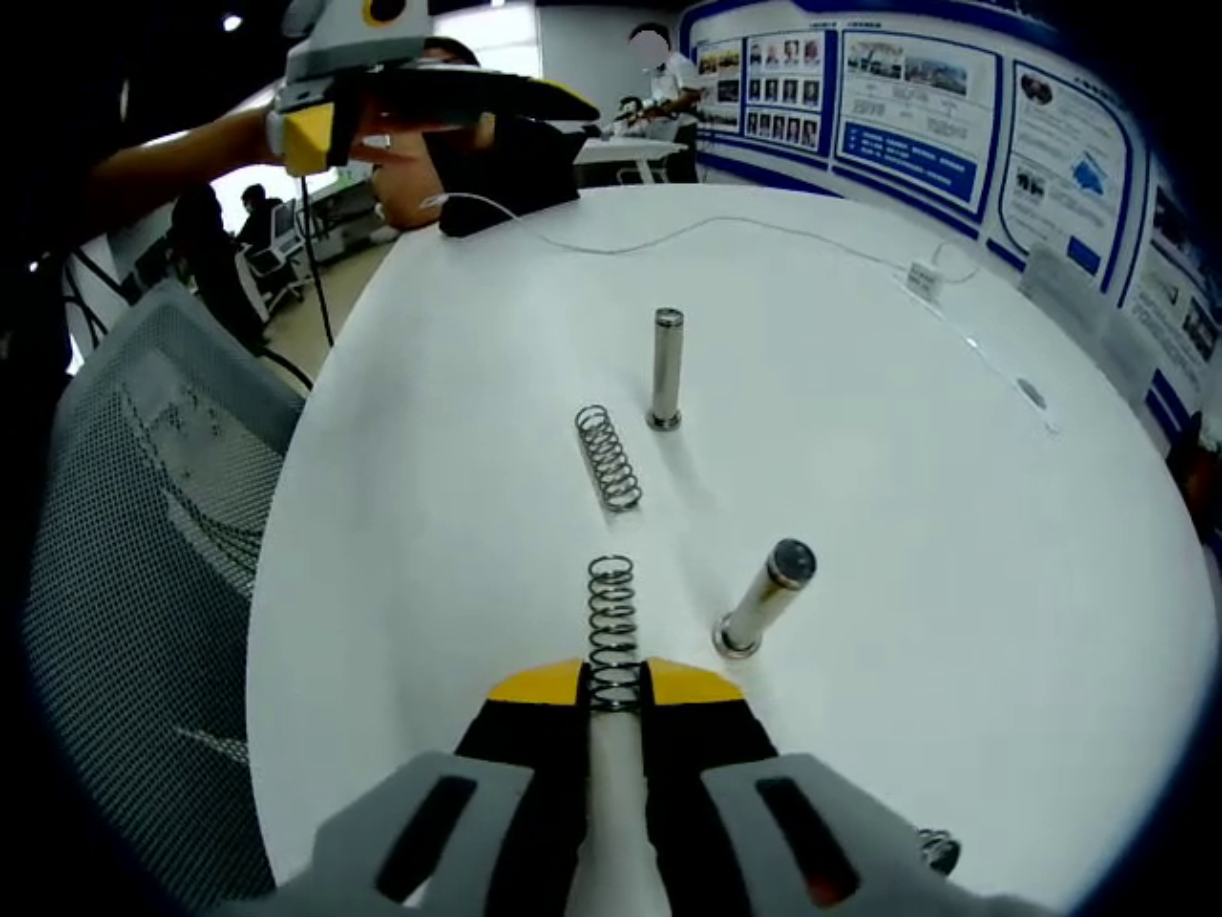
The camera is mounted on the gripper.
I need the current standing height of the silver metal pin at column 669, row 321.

58 mm

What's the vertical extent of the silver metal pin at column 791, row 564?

59 mm

